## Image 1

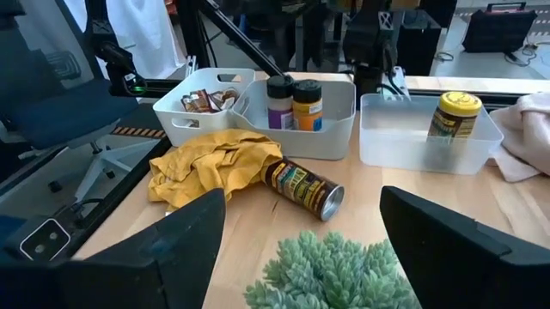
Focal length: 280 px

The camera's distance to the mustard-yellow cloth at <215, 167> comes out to fifteen inches.
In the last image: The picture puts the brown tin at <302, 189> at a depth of fourteen inches.
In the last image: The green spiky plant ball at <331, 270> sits six inches from the camera.
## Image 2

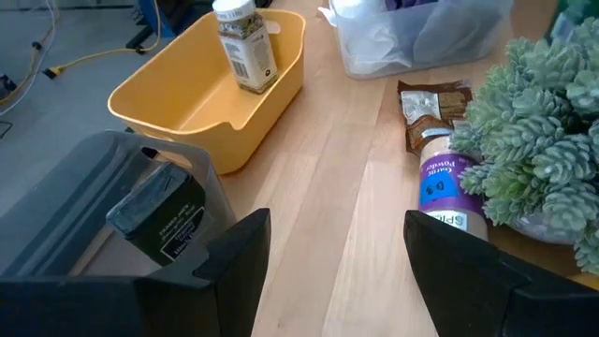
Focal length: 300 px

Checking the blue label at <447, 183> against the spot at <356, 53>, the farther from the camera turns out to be the spot at <356, 53>.
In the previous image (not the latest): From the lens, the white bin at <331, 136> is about seventeen inches away.
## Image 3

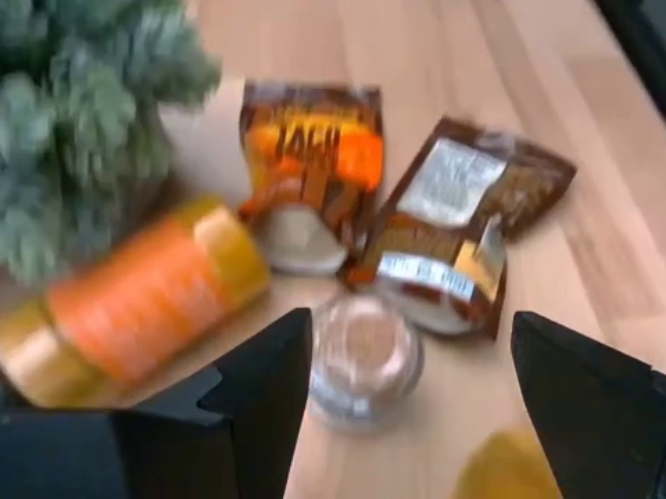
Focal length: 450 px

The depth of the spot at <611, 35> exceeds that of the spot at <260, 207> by four inches.
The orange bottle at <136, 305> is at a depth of six inches.
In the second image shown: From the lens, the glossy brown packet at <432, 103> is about thirteen inches away.
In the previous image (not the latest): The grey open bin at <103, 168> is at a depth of eleven inches.
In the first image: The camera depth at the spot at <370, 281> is seven inches.
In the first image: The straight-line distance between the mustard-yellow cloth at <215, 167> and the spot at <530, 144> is seventeen inches.
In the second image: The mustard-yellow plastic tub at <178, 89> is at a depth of fourteen inches.
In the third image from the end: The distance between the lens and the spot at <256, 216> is fifteen inches.
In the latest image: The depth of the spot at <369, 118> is ten inches.
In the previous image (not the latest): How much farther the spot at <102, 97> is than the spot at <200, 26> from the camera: sixty-three inches.
